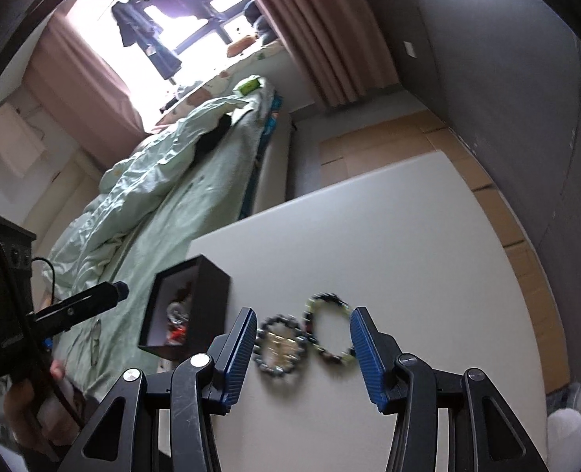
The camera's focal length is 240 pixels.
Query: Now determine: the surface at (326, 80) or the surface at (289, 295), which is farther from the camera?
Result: The surface at (326, 80).
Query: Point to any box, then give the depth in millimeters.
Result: (212, 296), 264 mm
